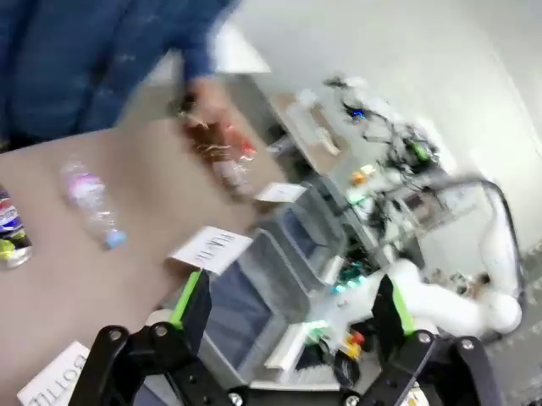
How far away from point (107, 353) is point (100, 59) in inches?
20.11

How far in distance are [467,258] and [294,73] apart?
2964 mm

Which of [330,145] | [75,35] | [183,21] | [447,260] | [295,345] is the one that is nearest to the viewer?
[75,35]

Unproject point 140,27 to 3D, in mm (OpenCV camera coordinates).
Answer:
(-214, -292, 406)

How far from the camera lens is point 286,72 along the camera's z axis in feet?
10.66

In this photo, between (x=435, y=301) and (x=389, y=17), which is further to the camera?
(x=389, y=17)

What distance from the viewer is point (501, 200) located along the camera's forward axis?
67.3 centimetres

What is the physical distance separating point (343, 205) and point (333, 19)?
2189 millimetres

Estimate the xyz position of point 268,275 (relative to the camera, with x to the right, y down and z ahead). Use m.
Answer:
(-0.009, 0.153, 0.679)

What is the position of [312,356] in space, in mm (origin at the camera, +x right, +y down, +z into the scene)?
(121, 442, 831)

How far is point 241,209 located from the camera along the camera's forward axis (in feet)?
2.59

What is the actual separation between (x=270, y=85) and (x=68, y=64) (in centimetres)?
325.0

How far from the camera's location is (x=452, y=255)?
316.0 centimetres

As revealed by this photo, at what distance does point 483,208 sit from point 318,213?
2911 millimetres

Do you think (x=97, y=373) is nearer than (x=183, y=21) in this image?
Yes

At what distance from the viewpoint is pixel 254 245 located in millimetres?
664

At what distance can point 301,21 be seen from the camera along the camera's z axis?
2.93 m

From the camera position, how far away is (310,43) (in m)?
3.01

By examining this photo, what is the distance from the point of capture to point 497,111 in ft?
8.02

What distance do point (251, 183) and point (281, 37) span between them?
9.409ft

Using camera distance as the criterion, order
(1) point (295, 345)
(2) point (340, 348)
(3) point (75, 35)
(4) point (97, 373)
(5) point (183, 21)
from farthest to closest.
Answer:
(2) point (340, 348), (1) point (295, 345), (5) point (183, 21), (3) point (75, 35), (4) point (97, 373)

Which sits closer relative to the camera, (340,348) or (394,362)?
(394,362)

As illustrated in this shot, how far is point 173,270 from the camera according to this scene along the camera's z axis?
1.774 feet
